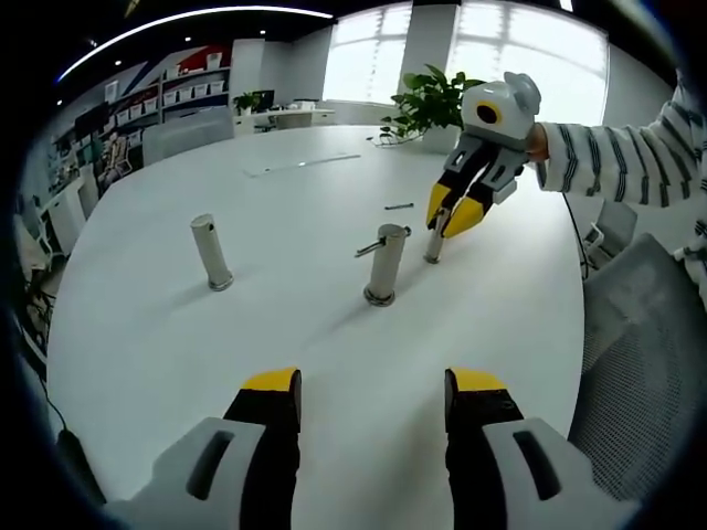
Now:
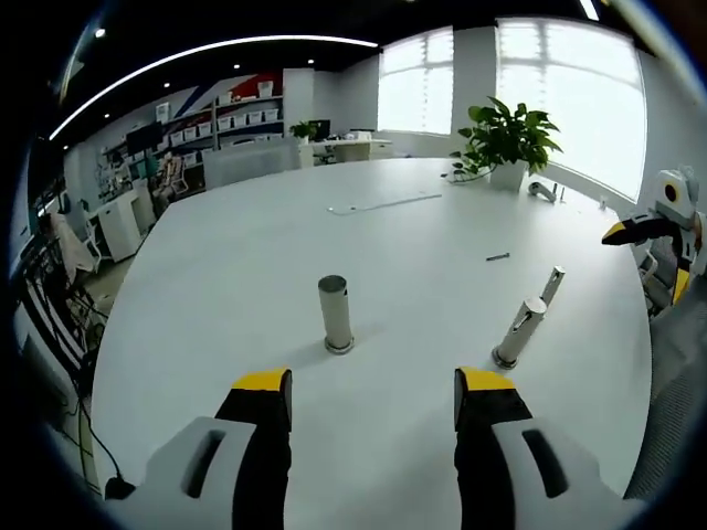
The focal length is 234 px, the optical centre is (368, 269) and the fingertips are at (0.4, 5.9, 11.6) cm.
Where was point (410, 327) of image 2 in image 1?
[286, 266]
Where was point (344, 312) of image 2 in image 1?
[216, 248]
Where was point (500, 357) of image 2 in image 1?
[373, 294]
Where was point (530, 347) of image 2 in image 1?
[415, 288]
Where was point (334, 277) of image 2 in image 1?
[204, 215]
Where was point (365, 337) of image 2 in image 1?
[244, 275]
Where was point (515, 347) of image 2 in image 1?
[383, 281]
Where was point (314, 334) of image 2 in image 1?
[202, 276]
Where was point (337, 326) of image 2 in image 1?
[212, 262]
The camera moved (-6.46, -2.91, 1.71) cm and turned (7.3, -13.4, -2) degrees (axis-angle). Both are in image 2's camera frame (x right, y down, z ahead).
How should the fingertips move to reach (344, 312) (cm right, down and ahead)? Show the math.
In image 1: (216, 248)
Lens distortion: too large to triangulate
Estimated depth ≈ 16.3 cm
Right of the camera = (x - centre x) * depth / focal length = (344 - 368) * 16.3 / 234 = -1.7 cm
Down from the camera = (y - centre y) * depth / focal length = (312 - 269) * 16.3 / 234 = 3.0 cm
From the fingertips = (right, down, depth) - fingertips = (-1.7, 3.0, 16.3) - (0.4, 5.9, 11.6) = (-2.1, -2.9, 4.7) cm
Would closing now pinch that exact spot? no
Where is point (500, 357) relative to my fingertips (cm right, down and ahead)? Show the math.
In image 1: (373, 294)
Lens distortion: too large to triangulate
Estimated depth ≈ 16.3 cm
Right of the camera ≈ 11.1 cm
Down from the camera ≈ 7.4 cm
From the fingertips = (right, down, depth) - fingertips = (11.1, 7.4, 16.3) - (0.4, 5.9, 11.6) = (10.7, 1.5, 4.7) cm
Would closing now pinch that exact spot? no
